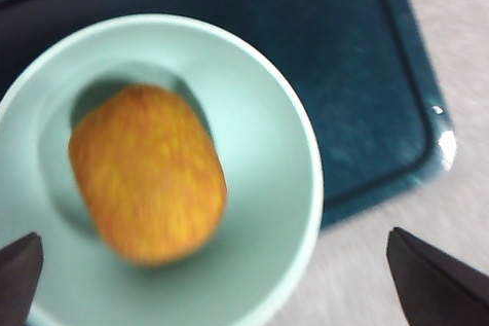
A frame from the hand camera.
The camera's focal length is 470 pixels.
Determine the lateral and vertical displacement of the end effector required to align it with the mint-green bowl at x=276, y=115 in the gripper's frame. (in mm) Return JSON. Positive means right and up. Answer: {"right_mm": 23, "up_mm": 10}
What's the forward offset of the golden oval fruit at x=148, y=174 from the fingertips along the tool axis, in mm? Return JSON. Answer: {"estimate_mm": 54}
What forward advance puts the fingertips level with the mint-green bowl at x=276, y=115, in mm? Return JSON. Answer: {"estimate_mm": 75}
